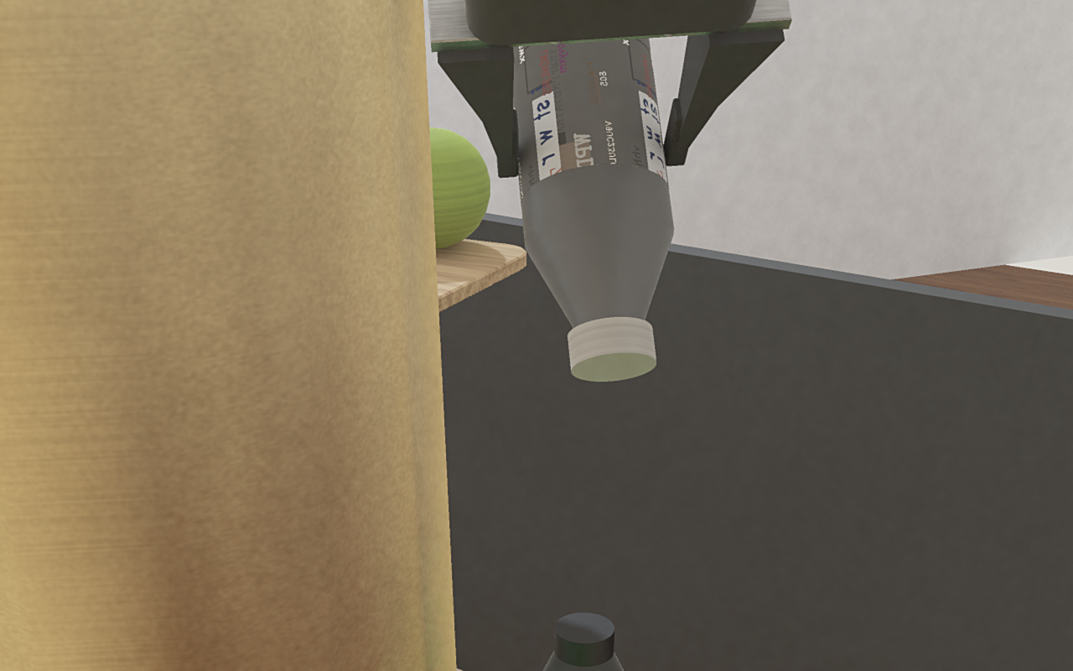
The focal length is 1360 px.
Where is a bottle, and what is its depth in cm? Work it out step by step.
Location: (595, 195)
Opposite edges: (522, 218), (669, 203)
Apparent size = √((669 − 522)² + (218 − 203)²) = 148 px
Physical size ≈ 5.3 cm
Distance = focal length × physical size ÷ apparent size = 1360 × 5.3 ÷ 148 = 48.7 cm
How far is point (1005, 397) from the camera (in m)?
0.831
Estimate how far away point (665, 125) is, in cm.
415.8
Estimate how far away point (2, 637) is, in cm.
16.9
